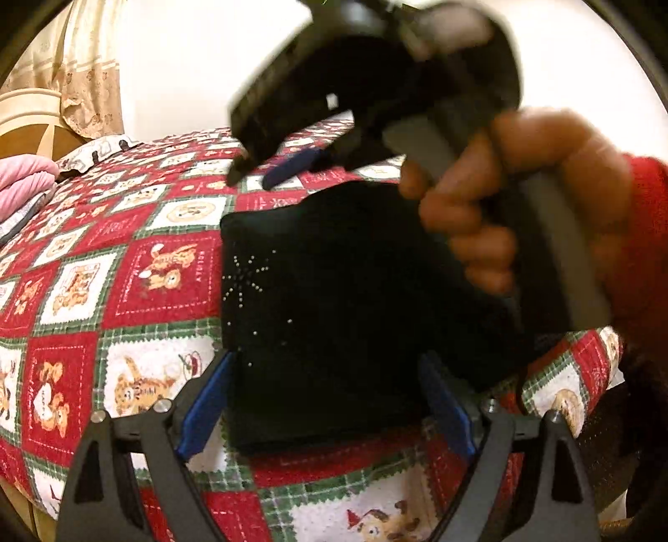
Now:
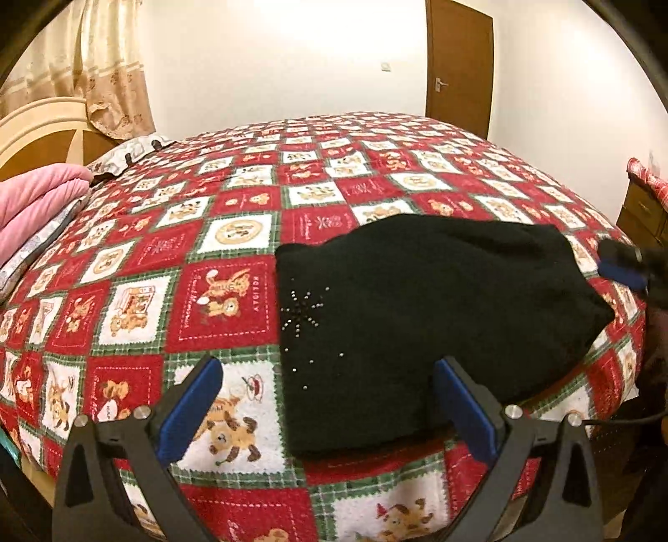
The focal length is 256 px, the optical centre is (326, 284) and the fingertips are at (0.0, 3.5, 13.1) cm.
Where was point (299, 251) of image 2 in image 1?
[245, 217]
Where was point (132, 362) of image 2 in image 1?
[69, 340]
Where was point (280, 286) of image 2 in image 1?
[224, 253]
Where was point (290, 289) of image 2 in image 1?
[233, 254]
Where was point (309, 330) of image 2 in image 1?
[254, 298]
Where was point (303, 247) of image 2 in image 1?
[250, 214]
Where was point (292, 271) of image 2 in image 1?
[237, 237]
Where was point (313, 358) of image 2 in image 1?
[256, 327]
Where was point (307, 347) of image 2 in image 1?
[251, 318]
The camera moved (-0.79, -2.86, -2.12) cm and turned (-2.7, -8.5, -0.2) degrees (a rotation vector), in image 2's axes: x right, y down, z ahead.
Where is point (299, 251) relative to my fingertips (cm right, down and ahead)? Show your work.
Same point in image 1: (245, 217)
Lens distortion: small
Without the rotation = (245, 217) rotated by (2.7, 8.5, 0.2) degrees = (285, 206)
Parallax in y = 206 - 251 = -45 px
Pixels from centre = 206 - 284 = -78 px
Depth = (focal length * move down - pixels from centre * move ahead) / parallax = (256 * (-2.86) - (-78) * (-2.12)) / (-45) = (-732.16 - 165.36) / (-45) = -897.52 / (-45) = 19.9 cm
Right of the camera = (x - centre x) * depth / focal length = (299 - 326) * 19.9 / 256 = -2.1 cm
Down from the camera = (y - centre y) * depth / focal length = (251 - 284) * 19.9 / 256 = -2.6 cm
Offset = (right, down, depth) - fingertips = (-2.1, -2.6, 19.9) - (0.0, 3.5, 13.1) = (-2.1, -6.1, 6.8) cm
If I closed now, would that point be between the fingertips? no
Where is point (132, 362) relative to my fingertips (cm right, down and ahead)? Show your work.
Same point in image 1: (69, 340)
Lens distortion: large, but it mostly cancels out here
Without the rotation = (69, 340) rotated by (2.7, 8.5, 0.2) degrees = (137, 321)
Parallax in y = 321 - 362 = -41 px
Pixels from centre = 321 - 284 = 37 px
Depth = (focal length * move down - pixels from centre * move ahead) / parallax = (256 * (-2.86) - 37 * (-2.12)) / (-41) = (-732.16 - (-78.44)) / (-41) = -653.72 / (-41) = 15.9 cm
Right of the camera ≈ -16.0 cm
Down from the camera ≈ 6.5 cm
Offset = (right, down, depth) - fingertips = (-16.0, 6.5, 15.9) - (0.0, 3.5, 13.1) = (-16.0, 3.0, 2.8) cm
If I closed now, would that point be between the fingertips? no
